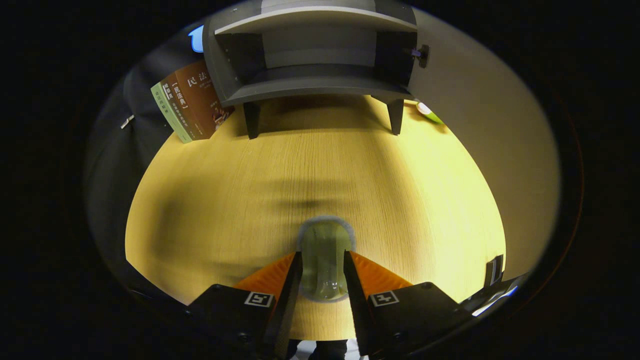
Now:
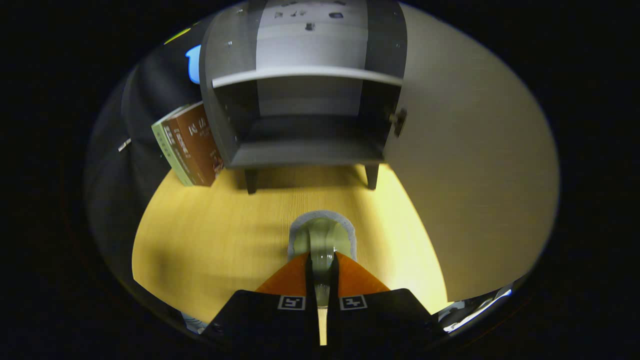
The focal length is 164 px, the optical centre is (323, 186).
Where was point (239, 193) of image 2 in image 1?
[238, 139]
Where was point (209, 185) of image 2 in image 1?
[208, 137]
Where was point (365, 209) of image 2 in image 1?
[389, 153]
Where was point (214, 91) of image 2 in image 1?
[215, 37]
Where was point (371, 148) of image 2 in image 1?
[393, 85]
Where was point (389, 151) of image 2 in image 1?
[416, 85]
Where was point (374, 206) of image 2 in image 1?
[400, 150]
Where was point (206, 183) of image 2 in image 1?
[205, 135]
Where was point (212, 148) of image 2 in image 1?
[213, 100]
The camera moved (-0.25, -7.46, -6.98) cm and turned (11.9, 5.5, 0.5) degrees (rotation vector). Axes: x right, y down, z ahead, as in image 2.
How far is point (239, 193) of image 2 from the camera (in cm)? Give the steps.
In image 1: (238, 139)
Lens distortion: too large to triangulate
Depth by eye ≈ 39.7 cm
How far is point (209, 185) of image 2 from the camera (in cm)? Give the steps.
In image 1: (208, 137)
Lens distortion: too large to triangulate
Depth by eye ≈ 41.2 cm
